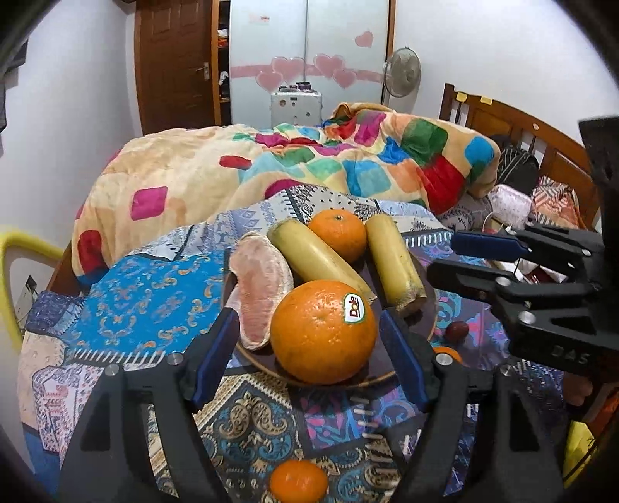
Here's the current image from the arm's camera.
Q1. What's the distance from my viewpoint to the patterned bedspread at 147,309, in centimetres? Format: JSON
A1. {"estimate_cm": 19.8}

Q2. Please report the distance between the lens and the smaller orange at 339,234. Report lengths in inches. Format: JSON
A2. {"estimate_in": 8.8}

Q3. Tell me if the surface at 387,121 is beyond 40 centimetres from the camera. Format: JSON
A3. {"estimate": true}

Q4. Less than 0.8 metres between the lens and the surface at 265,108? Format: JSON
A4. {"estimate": false}

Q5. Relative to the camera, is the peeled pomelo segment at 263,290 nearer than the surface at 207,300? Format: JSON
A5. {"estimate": true}

